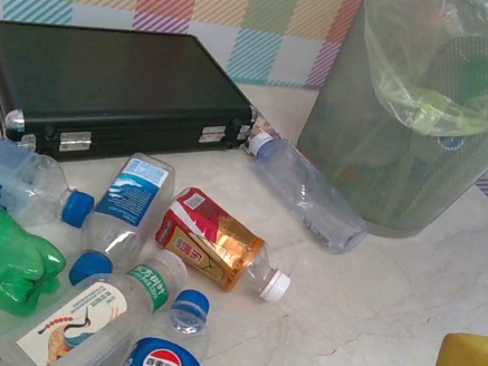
### If a curtain were drawn across the photo starting from the left edge, would the white-capped bottle located at (56,354) be hidden before the centre is?
yes

### If the photo is rotated 90 degrees clockwise, which ends up farther left: the white cap located at (279,282) or the white-capped bottle located at (56,354)?
the white-capped bottle

### If I exchange the positions of the white-capped bottle located at (56,354) and the white cap located at (279,282), which way does the white cap located at (279,282) travel in this photo, left or right?
left

### Would the white-capped bottle located at (56,354) need a longer hook than the white cap located at (279,282) to pull it in to the camera?
no

### Would the lens need a shorter focus distance for the white cap located at (279,282) than for the white-capped bottle located at (56,354)?
no

